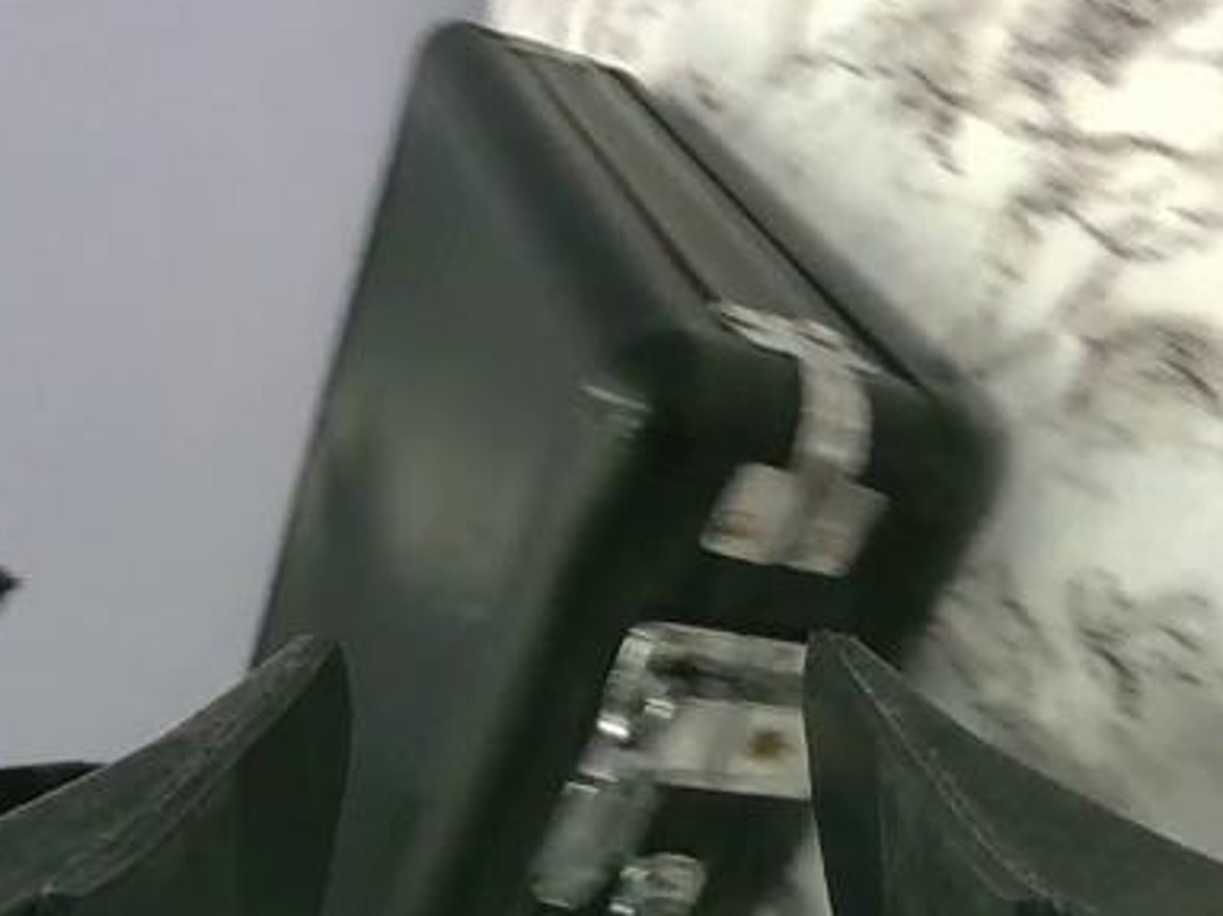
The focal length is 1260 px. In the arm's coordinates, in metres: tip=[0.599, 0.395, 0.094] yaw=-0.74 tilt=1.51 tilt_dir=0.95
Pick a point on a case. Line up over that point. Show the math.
Case: at (608, 432)
Spot straight below the gripper: (1025, 746)
Error right in the picture ≈ 0.004 m
Error up in the picture ≈ 0.032 m
Picture right, in the arm's axes = (cos(yaw), sin(yaw)) = (cos(-0.74), sin(-0.74)) = (0.738, -0.674)
Picture up, in the arm's axes = (-sin(yaw), cos(yaw)) = (0.674, 0.738)
Move = error right · picture right + error up · picture up = 0.004 · (0.738, -0.674) + 0.032 · (0.674, 0.738) = (0.025, 0.021) m
New position = tip + move = (0.599, 0.395) + (0.025, 0.021) = (0.624, 0.416) m
Distance to move = √(0.025² + 0.021²) = 0.033 m
Already lined up (within 0.02 m)? 0.033 ≥ 0.02, so no
